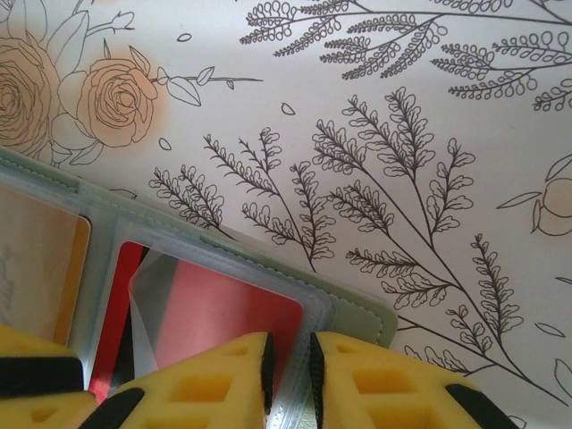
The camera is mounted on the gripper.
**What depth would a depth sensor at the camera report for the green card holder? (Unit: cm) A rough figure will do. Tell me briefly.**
Around 10 centimeters.

